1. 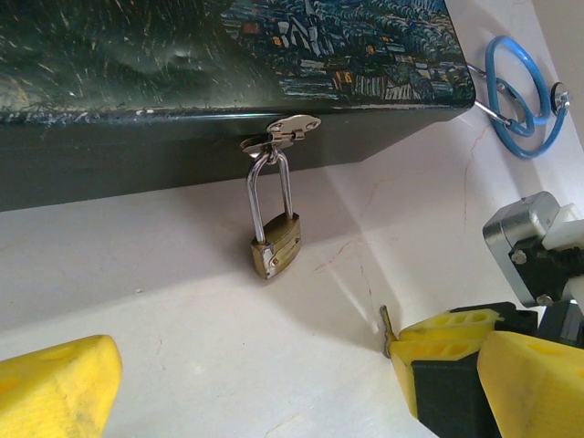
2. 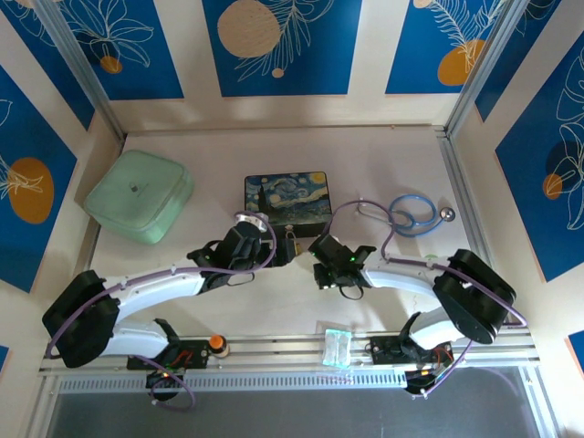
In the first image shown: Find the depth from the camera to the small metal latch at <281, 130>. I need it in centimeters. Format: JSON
{"answer_cm": 13.1}
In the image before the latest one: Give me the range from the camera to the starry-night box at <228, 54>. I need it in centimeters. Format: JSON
{"answer_cm": 11.5}
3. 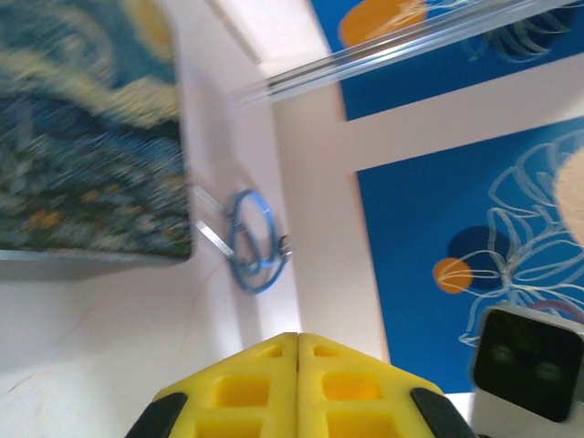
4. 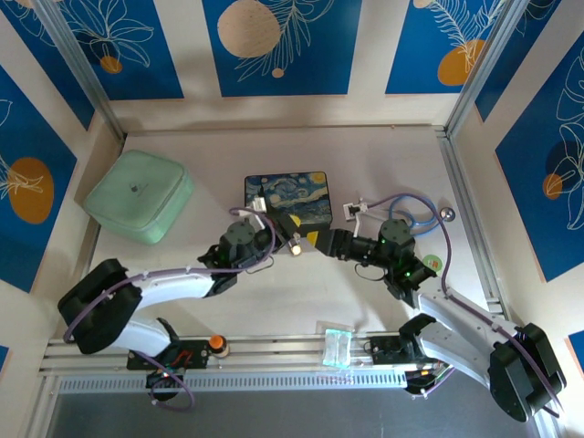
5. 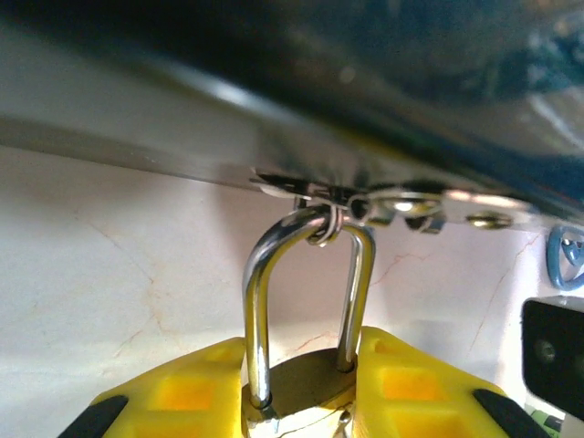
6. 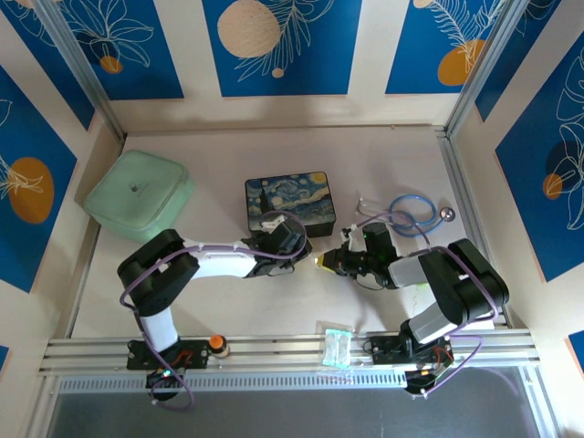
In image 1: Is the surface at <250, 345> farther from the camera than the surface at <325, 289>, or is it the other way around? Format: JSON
{"answer": "surface at <325, 289>"}
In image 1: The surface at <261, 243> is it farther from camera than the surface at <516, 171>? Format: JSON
{"answer": false}
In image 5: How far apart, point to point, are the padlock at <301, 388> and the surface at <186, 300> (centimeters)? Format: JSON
{"answer_cm": 4.1}
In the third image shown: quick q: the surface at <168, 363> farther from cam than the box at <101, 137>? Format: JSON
{"answer": true}
